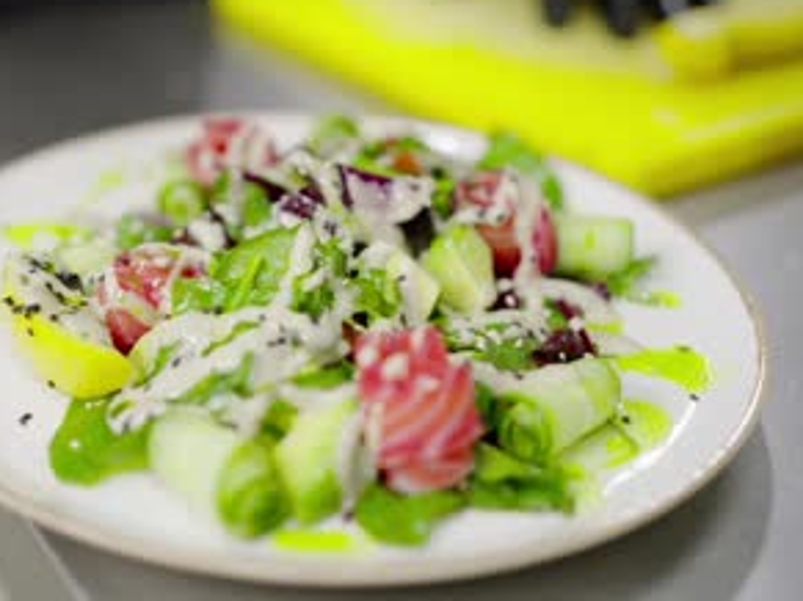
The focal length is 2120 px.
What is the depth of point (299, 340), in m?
0.64
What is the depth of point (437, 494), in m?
0.61
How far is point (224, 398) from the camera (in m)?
0.63
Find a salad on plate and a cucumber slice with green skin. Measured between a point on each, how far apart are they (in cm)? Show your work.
Salad on plate: pixel (340, 332), depth ~ 65.0 cm
Cucumber slice with green skin: pixel (219, 472), depth ~ 59.9 cm
Offset in the image plane ~ 5.2 cm
Depth offset = 65.0 - 59.9 = 5.1 cm
Distance = sqrt(offset in the image plane**2 + depth offset**2) = sqrt(5.2**2 + 5.1**2) = 7.3 cm
